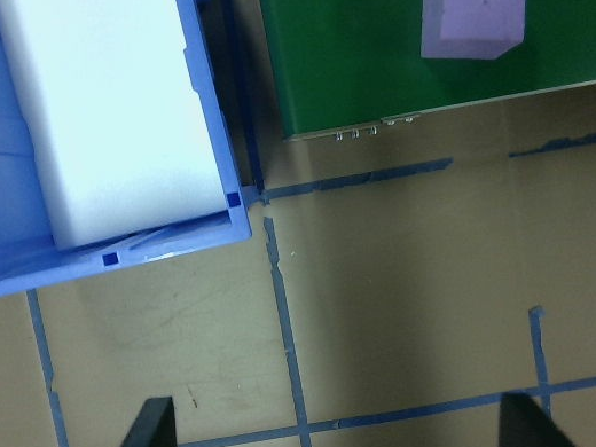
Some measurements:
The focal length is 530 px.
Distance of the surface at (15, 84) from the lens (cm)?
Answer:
48.7
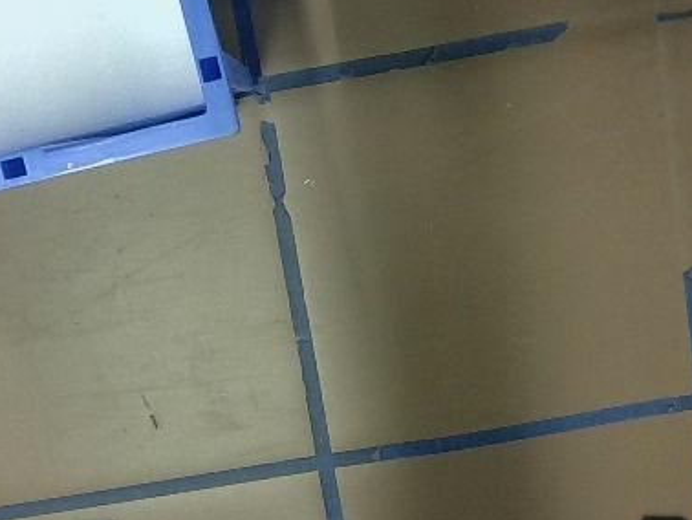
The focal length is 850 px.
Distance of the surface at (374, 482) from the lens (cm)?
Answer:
55.0
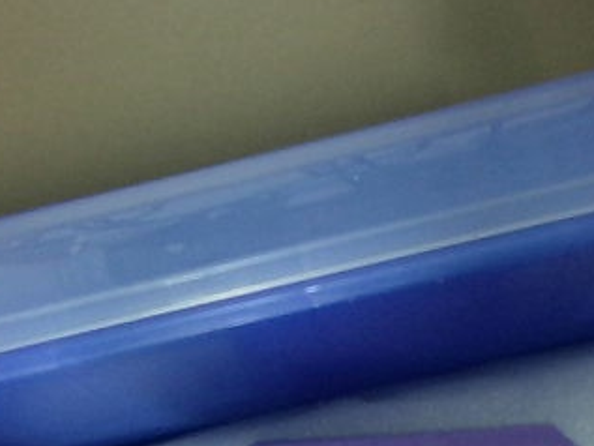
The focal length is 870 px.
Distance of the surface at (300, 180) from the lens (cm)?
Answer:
16.8
